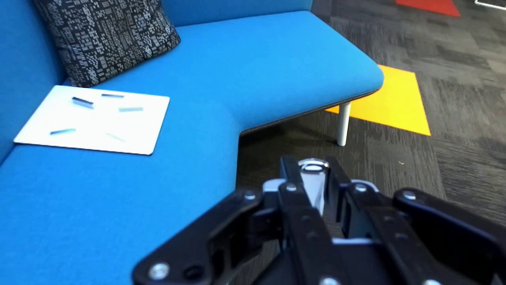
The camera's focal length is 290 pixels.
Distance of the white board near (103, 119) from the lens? approx. 69.3 cm
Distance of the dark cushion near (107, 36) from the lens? approx. 75.5 cm
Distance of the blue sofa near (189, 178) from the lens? approx. 63.9 cm
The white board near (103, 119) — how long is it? approx. 28.9 cm
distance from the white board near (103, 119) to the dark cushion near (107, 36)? approx. 23.0 cm
